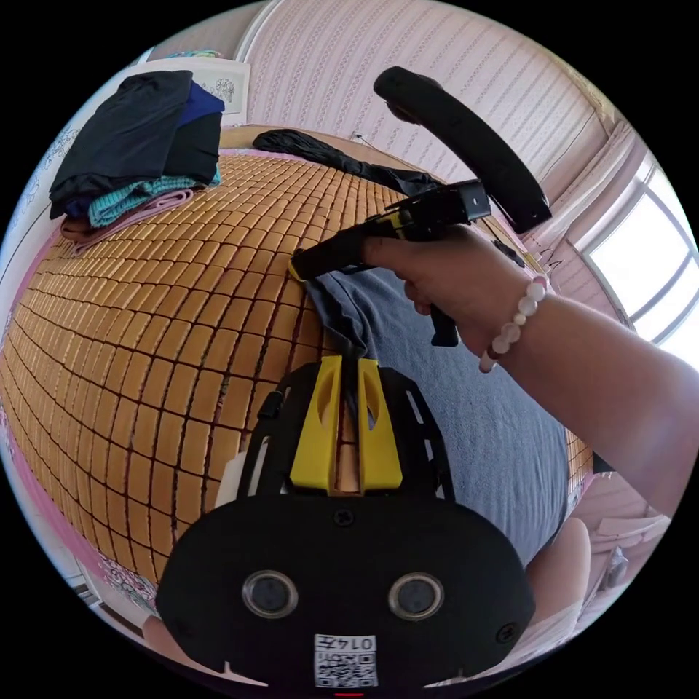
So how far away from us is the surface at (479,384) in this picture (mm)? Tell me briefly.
Maybe 229 millimeters.

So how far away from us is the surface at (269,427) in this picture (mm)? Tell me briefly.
Maybe 75 millimeters.

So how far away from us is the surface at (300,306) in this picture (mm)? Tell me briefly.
Maybe 189 millimeters.

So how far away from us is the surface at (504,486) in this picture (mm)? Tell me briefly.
Maybe 175 millimeters.

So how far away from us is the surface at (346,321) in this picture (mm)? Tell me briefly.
Maybe 188 millimeters.

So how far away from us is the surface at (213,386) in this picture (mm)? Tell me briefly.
Maybe 132 millimeters.

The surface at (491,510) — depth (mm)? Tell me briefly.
That's 157 millimeters.

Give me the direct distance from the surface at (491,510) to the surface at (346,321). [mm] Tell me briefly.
~261 millimeters

